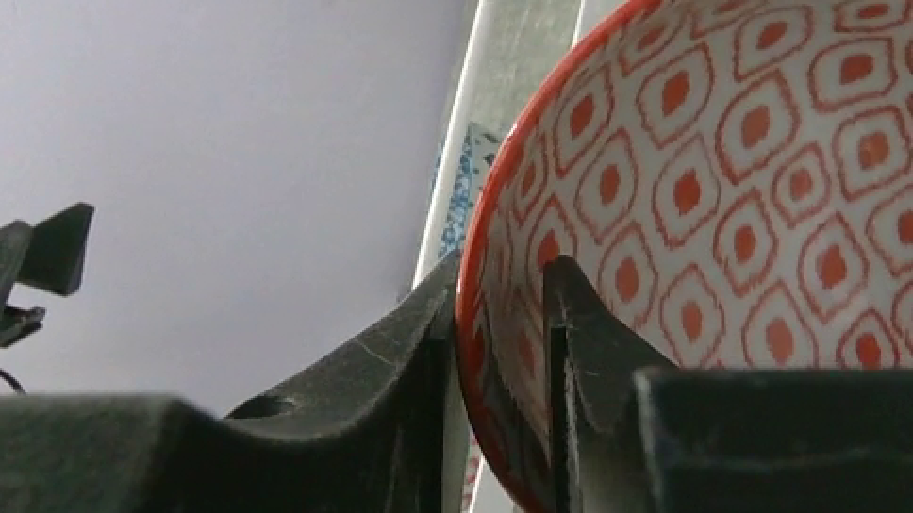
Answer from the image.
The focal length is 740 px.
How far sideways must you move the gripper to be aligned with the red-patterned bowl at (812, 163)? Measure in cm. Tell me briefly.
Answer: 6.1 centimeters right.
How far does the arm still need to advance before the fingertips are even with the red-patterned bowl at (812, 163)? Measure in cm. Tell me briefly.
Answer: Something like 2.1 centimeters.
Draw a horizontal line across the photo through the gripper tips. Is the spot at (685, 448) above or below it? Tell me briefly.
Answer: In the photo, the spot at (685, 448) is below the gripper tips.
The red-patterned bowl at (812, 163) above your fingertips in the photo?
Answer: Yes.
